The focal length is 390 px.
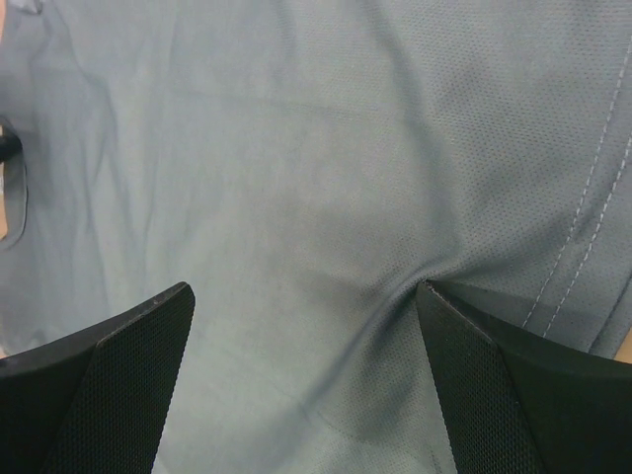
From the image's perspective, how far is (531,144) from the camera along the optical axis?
121 mm

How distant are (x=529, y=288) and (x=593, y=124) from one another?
53mm

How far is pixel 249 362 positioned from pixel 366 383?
76 millimetres

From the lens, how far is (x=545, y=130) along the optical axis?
4.70 inches

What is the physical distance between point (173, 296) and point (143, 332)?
2.3 centimetres

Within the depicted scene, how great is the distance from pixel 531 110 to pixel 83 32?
337mm

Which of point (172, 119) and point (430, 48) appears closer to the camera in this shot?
point (430, 48)

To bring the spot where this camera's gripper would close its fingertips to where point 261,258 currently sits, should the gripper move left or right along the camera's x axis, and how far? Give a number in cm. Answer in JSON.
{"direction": "left", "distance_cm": 2.4}

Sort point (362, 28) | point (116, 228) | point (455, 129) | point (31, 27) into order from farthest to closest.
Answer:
point (31, 27) > point (116, 228) > point (362, 28) > point (455, 129)

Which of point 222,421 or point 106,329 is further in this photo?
point 222,421

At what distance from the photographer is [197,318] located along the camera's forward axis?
23.9cm

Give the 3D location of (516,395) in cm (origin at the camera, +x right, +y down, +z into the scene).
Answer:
(3.9, 3.1, 7.5)

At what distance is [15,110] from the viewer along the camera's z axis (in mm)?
412

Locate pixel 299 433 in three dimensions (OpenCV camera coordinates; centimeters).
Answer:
(-1.0, 9.7, 19.4)

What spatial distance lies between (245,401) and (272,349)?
0.042m

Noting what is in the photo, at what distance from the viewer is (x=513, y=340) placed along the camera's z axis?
88 mm

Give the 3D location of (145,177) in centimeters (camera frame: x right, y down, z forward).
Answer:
(-11.8, -4.2, 26.3)

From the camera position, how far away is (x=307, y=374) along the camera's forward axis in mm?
187

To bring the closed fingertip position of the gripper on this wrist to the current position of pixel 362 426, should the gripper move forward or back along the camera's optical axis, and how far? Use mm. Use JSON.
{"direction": "forward", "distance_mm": 20}

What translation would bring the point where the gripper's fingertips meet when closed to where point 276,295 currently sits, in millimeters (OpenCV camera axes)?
(-16, 9, 48)

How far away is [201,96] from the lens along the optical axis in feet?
0.725

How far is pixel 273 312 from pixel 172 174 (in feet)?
0.373

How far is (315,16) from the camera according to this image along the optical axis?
6.67 inches

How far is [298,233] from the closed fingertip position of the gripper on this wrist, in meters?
0.042

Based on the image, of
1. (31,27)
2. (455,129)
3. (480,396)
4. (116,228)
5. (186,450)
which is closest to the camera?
(480,396)

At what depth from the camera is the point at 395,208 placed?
0.496 ft

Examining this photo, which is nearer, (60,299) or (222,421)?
(222,421)
